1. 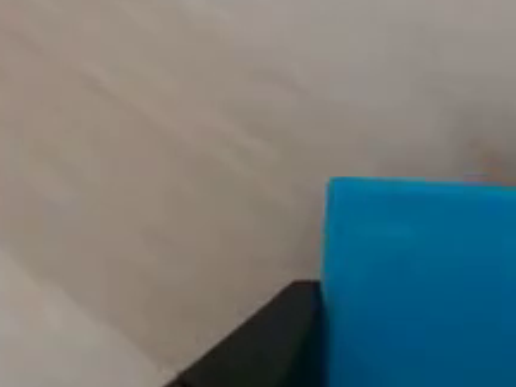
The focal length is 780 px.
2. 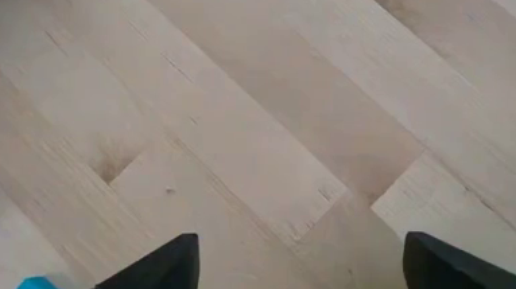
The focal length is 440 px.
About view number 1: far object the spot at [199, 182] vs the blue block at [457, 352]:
The spot at [199, 182].
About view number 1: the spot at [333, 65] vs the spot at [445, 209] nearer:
The spot at [445, 209].
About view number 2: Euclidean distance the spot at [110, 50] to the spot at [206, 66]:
61mm.
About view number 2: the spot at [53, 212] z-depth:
251mm.
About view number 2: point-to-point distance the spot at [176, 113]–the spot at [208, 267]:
90mm.
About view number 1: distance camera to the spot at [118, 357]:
127mm.
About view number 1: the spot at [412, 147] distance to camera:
115mm.
